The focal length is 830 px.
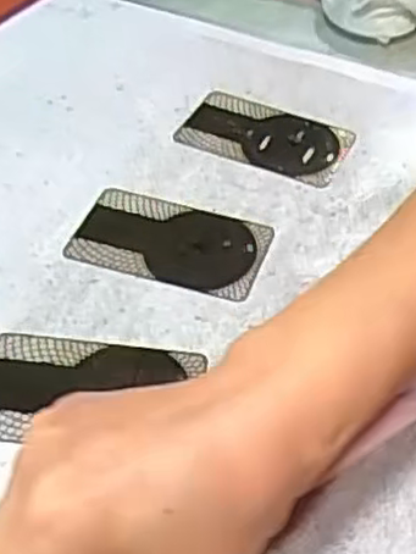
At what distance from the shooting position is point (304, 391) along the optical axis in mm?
250

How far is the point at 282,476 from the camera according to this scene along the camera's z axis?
0.241 meters

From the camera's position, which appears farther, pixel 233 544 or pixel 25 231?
pixel 25 231

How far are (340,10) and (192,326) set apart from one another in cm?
25.8

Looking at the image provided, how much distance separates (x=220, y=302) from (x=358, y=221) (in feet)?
0.269

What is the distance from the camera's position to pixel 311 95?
0.458m

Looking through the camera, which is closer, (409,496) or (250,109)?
(409,496)

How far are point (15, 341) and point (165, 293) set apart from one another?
64 mm

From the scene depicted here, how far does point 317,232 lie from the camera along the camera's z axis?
1.271 feet

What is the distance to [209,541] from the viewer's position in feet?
0.751

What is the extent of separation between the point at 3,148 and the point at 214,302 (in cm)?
14.8

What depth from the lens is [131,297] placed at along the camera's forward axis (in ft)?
1.195

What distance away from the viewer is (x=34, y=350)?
347 mm

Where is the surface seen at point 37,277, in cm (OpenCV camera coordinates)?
(-7.4, 0.0, 37.4)

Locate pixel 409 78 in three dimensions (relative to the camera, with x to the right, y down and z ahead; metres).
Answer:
(0.117, -0.116, 0.474)

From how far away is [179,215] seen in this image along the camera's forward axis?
39.9cm

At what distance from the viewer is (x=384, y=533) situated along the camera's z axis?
0.286m

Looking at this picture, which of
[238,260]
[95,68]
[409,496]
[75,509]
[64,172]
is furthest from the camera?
[95,68]

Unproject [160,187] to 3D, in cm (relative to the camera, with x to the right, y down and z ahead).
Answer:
(-2.3, -4.5, 41.4)

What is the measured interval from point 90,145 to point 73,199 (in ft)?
0.128

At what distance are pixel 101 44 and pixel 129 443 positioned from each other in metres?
0.324

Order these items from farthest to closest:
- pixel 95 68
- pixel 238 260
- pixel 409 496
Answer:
pixel 95 68 → pixel 238 260 → pixel 409 496

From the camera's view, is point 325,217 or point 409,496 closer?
point 409,496
